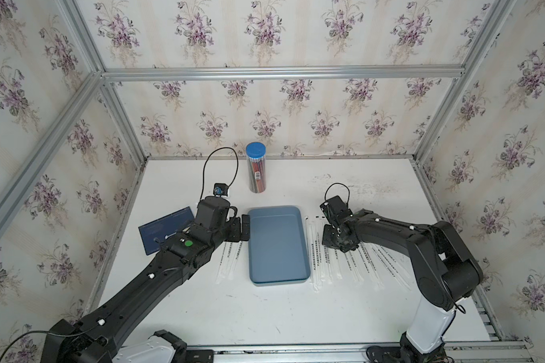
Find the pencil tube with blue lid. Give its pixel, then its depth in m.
(256, 151), 0.978 m
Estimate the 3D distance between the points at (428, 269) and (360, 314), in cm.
40.7
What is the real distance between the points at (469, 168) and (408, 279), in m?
0.444
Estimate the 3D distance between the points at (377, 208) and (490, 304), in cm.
43.8
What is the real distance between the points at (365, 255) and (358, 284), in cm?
10.2
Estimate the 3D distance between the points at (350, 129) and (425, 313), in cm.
77.9
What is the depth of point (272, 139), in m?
1.212
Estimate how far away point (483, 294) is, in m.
0.922
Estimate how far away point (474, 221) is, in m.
0.973
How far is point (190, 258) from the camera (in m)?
0.543
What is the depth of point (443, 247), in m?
0.551
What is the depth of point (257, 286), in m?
0.886
